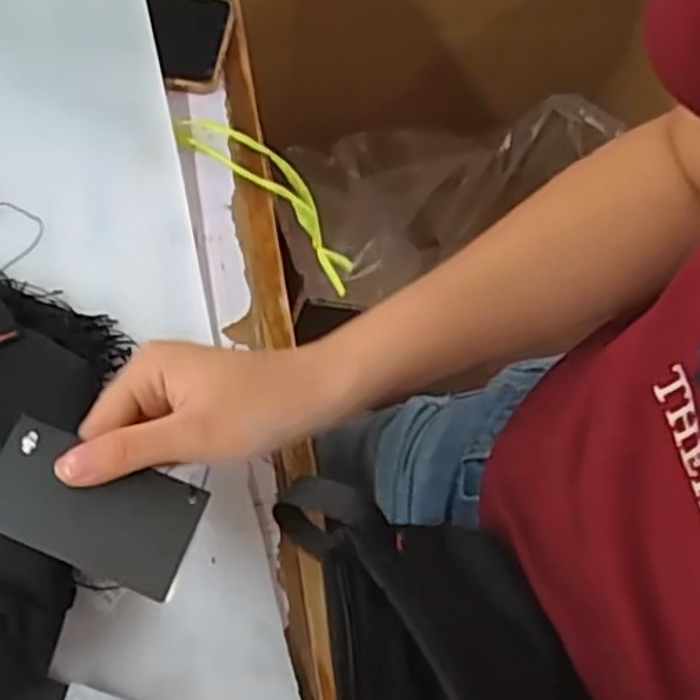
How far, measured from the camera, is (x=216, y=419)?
32.4 centimetres

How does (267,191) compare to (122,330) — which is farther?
(267,191)

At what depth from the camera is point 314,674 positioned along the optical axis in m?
0.382

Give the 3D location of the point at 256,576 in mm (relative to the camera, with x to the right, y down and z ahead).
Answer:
(-50, 115, 393)

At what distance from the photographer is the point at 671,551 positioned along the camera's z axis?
311 millimetres

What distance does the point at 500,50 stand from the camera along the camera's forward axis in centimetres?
118.5

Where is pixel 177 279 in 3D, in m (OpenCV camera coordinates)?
(-0.106, -0.041, 0.463)

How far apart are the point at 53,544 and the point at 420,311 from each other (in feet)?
0.624

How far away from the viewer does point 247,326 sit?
0.458 meters

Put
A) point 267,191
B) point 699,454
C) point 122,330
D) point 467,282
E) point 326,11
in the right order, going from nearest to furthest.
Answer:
point 699,454
point 467,282
point 122,330
point 267,191
point 326,11

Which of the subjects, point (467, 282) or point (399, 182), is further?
point (399, 182)

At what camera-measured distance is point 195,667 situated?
36.7 cm

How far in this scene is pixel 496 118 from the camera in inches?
49.63

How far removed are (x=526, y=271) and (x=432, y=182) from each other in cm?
87.7

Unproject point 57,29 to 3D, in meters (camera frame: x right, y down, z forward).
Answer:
(-0.197, -0.212, 0.508)

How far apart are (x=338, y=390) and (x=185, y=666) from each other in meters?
0.154

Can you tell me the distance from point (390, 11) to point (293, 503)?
924 mm

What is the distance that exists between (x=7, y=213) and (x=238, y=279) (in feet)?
0.487

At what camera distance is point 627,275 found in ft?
1.260

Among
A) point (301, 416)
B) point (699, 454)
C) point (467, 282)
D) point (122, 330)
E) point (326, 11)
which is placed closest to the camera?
point (699, 454)

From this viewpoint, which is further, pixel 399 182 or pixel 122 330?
pixel 399 182

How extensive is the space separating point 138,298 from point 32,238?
0.254ft

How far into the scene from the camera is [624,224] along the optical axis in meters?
0.383
